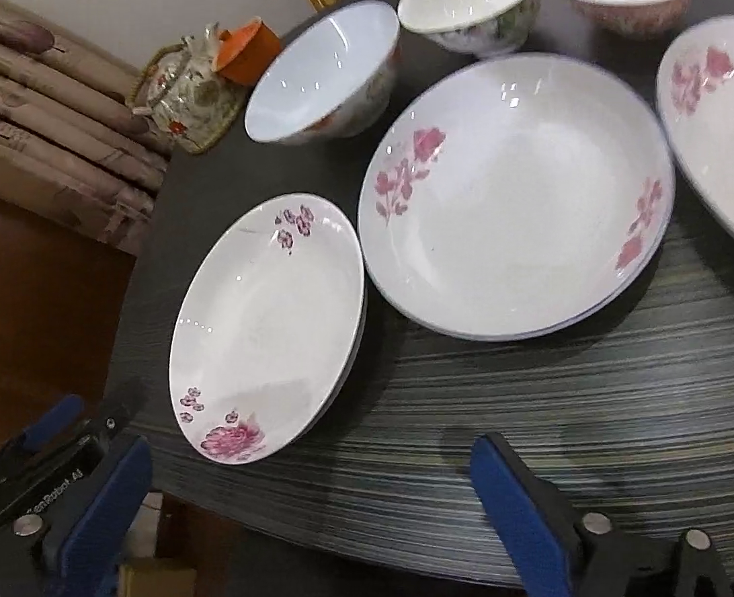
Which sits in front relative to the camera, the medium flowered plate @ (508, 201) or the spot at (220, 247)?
It looks like the medium flowered plate @ (508, 201) is nearer.
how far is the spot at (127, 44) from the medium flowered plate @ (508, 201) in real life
Close to 934 mm.
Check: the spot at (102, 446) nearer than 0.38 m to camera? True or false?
true
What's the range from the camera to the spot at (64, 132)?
Maybe 654 mm.
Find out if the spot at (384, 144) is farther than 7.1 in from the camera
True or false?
true
